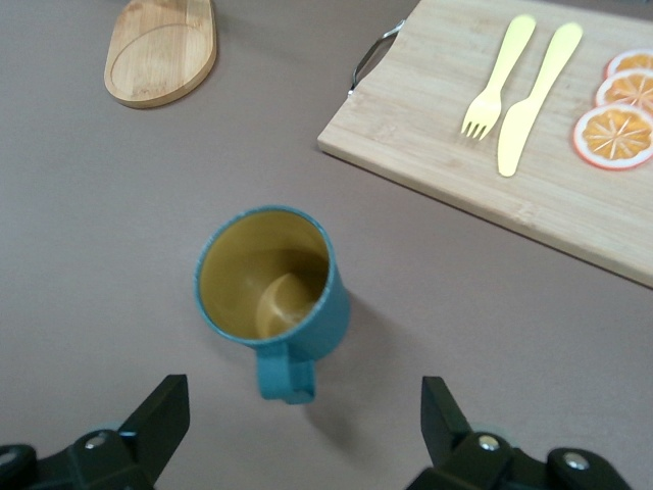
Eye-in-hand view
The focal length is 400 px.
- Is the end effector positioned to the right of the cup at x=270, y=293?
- Yep.
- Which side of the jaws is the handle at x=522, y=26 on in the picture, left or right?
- Right.
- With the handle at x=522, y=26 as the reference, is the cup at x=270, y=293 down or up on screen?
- Down.
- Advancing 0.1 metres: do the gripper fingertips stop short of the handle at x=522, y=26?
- Yep.
